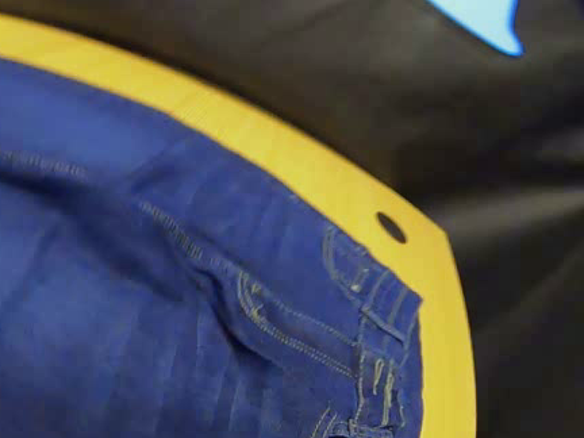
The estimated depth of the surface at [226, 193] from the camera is 38.2 centimetres.
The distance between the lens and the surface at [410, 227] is 67.1 centimetres.
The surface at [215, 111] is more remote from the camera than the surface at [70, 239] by 33.9 centimetres.
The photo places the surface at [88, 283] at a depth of 23.1 centimetres.
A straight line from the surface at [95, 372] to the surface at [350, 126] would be 59.9 centimetres long.
